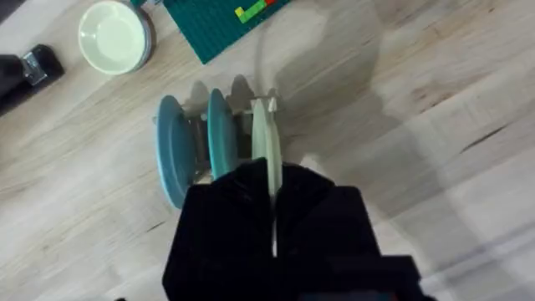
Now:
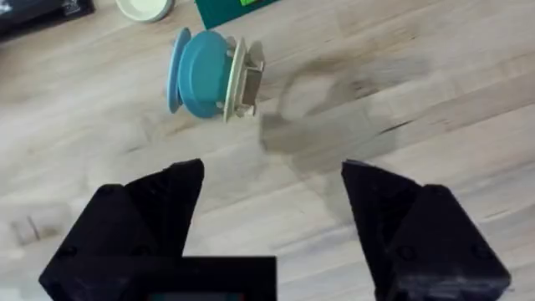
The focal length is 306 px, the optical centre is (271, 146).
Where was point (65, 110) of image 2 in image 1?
[67, 196]
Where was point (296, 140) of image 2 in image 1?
[350, 180]
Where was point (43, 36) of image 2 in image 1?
[15, 116]
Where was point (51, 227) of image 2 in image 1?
out of view
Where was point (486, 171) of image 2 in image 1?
out of view
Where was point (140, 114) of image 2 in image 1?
[151, 185]
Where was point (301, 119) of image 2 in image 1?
[352, 153]
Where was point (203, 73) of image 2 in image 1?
[217, 150]
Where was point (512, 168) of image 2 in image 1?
out of view
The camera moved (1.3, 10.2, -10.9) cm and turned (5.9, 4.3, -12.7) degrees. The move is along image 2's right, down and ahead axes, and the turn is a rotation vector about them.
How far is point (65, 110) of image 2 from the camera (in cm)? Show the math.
Same point in image 1: (67, 196)
Lens distortion: small
With the camera's turn undone = (67, 196) rotated by (-5.9, -4.3, 12.7) degrees = (18, 180)
Parallax in y = 180 - 110 = 70 px
Pixels from centre = 180 - 146 = 34 px
Depth = (focal length · move down - pixels from centre · move ahead) / parallax = (306 · 10.2 - 34 · (-10.9)) / 70 = (3121.2 - (-370.6)) / 70 = 3491.8 / 70 = 49.9 cm
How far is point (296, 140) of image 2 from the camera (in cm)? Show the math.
Same point in image 1: (350, 180)
Lens distortion: small
With the camera's turn undone = (350, 180) rotated by (-5.9, -4.3, 12.7) degrees = (315, 226)
Parallax in y = 226 - 140 = 86 px
Pixels from centre = 226 - 146 = 80 px
Depth = (focal length · move down - pixels from centre · move ahead) / parallax = (306 · 10.2 - 80 · (-10.9)) / 86 = (3121.2 - (-872)) / 86 = 3993.2 / 86 = 46.4 cm
